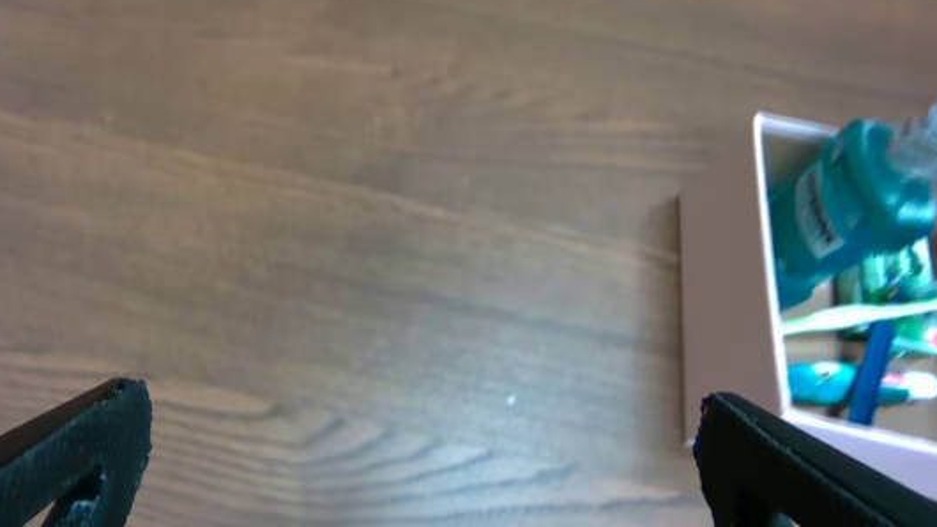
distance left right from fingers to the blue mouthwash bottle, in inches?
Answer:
9.3 inches to the right
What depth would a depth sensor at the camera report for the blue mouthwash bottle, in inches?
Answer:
12.2 inches
